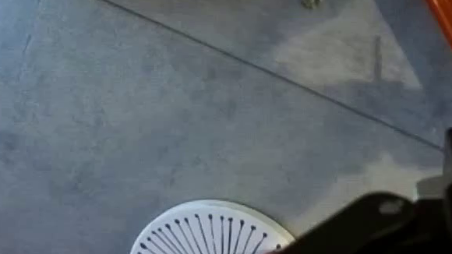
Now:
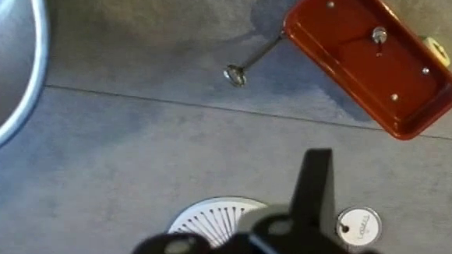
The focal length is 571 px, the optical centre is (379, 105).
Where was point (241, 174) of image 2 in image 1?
[267, 176]
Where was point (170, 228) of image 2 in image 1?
[148, 224]
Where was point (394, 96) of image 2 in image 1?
out of view
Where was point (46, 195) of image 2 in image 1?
[7, 129]
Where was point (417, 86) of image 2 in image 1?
out of view
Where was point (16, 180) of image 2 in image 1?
out of view
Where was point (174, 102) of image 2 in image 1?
[208, 45]
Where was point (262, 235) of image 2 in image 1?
on the gripper
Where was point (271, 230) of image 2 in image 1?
on the gripper
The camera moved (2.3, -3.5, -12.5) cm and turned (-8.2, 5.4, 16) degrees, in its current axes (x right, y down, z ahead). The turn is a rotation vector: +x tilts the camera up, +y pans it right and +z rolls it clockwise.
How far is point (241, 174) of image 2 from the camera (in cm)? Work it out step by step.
Same point in image 1: (267, 176)
Lens distortion: small
With the camera's turn undone = (267, 176) rotated by (8.2, -5.4, -16) degrees = (225, 131)
Parallax in y = 131 - 174 = -43 px
Pixels from centre = 131 - 105 = 26 px
Depth = (focal length · move down - pixels from centre · move ahead) / parallax = (571 · (-3.5) - 26 · (-12.5)) / (-43) = (-1998.5 - (-325)) / (-43) = -1673.5 / (-43) = 38.9 cm
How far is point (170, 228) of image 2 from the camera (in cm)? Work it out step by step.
Same point in image 1: (148, 224)
Lens distortion: small
With the camera's turn undone = (148, 224) rotated by (8.2, -5.4, -16) degrees = (123, 212)
Parallax in x = 123 - 170 = -47 px
Pixels from centre = 123 - 379 = -256 px
Depth = (focal length · move right - pixels from centre · move ahead) / parallax = (571 · 2.3 - (-256) · (-12.5)) / (-47) = (1313.3 - 3200) / (-47) = -1886.7 / (-47) = 40.1 cm
